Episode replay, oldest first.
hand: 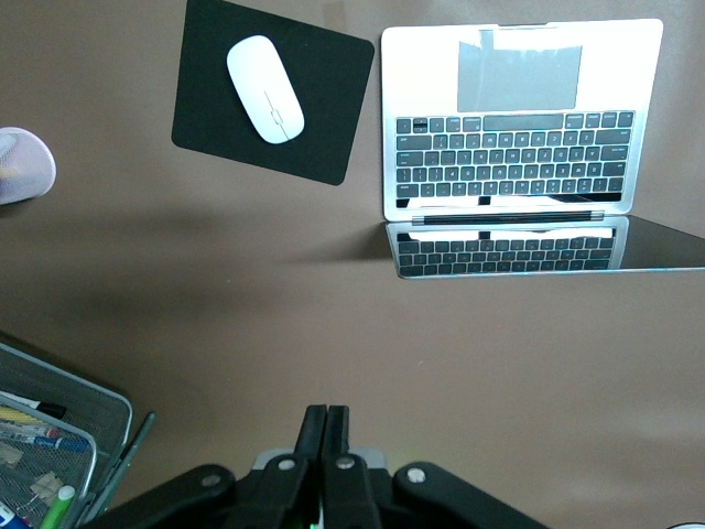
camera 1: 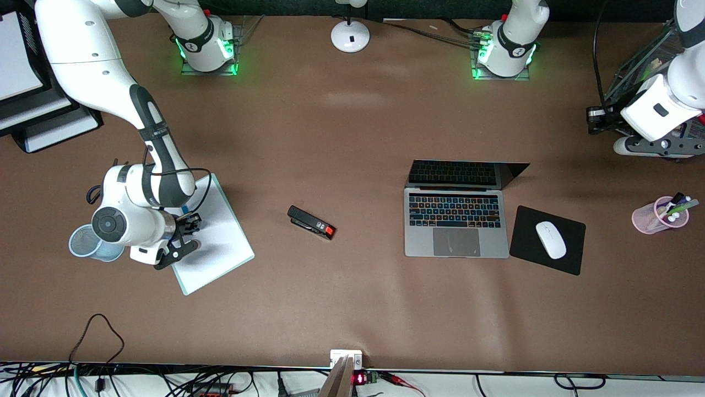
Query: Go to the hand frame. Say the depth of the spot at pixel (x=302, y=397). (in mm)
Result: 607
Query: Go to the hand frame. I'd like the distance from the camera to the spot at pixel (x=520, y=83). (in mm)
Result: 471
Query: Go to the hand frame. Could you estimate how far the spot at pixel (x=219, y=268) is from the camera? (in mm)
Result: 545
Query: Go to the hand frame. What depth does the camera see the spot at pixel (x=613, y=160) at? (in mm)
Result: 500
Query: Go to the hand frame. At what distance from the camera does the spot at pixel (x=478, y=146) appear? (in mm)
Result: 492
